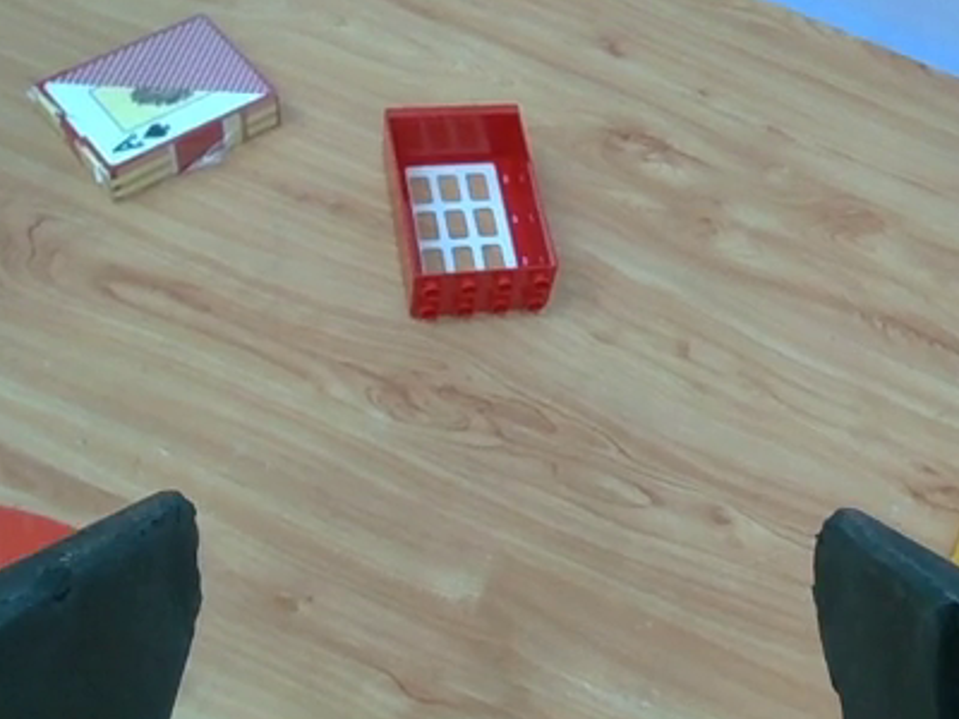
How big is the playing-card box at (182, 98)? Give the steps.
Actual size ~ 9.3 cm
Endpoints: (69, 146), (255, 68)
Apparent size = sqrt((255 - 69)**2 + (146 - 68)**2) = 202 px
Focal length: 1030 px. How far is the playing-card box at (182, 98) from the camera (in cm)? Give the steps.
Distance = focal length * actual size / apparent size = 1030 * 9.3 / 202 = 47.4 cm
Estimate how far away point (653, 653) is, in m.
0.410
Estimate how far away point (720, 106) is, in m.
0.565
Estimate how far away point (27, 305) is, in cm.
43.7
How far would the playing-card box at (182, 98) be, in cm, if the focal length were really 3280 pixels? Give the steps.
Distance = focal length * actual size / apparent size = 3280 * 9.3 / 202 = 151.0 cm
